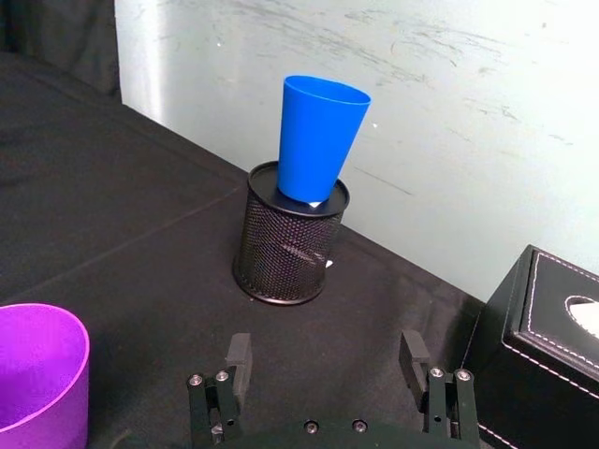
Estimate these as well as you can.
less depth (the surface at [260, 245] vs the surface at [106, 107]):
surface at [260, 245]
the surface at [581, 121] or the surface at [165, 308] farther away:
surface at [581, 121]
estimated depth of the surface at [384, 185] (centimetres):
69
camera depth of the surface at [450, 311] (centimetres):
36
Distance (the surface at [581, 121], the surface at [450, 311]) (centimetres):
34
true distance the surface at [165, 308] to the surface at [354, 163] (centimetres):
50
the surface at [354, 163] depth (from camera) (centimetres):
71
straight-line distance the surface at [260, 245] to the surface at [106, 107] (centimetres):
45
